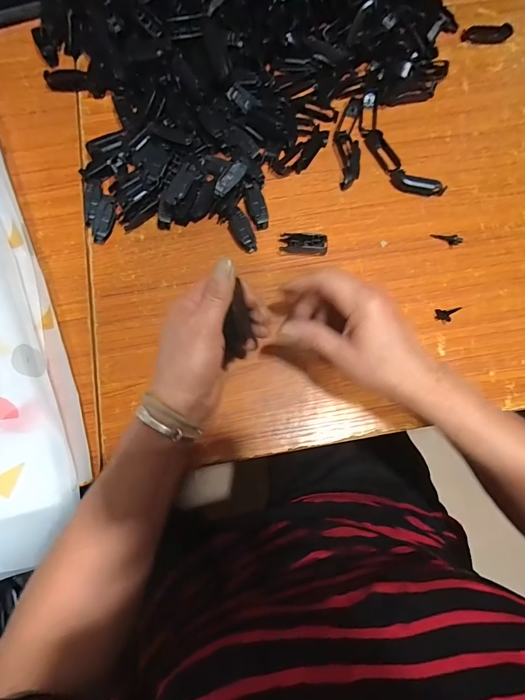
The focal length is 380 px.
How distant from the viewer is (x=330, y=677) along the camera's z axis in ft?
0.676

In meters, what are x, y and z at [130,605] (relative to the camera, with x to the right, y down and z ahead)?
(-0.095, 0.183, 0.270)

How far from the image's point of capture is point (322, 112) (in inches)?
16.81

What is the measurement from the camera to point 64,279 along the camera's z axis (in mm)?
384

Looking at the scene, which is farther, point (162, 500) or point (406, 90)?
point (406, 90)

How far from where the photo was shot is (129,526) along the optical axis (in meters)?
0.272

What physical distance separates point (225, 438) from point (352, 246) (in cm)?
23.6

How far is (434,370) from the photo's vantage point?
0.294 m

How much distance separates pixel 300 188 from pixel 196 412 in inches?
10.76

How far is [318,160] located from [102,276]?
0.266 meters

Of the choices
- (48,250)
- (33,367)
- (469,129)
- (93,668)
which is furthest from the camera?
(469,129)

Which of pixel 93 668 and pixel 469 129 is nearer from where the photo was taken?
pixel 93 668

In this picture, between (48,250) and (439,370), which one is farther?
(48,250)

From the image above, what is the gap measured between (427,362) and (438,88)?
36.0 centimetres

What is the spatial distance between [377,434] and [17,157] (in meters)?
0.490

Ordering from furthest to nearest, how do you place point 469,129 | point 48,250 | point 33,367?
point 469,129 → point 48,250 → point 33,367

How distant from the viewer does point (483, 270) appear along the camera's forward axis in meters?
0.388

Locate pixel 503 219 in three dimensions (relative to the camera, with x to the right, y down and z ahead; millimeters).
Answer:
(259, -141, 404)

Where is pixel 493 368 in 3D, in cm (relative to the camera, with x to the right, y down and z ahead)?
(22.4, 1.8, 36.4)

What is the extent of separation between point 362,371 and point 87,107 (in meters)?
0.431

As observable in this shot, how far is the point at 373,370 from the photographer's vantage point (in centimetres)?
28.7

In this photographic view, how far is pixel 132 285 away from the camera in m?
0.385

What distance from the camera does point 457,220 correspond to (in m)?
0.402
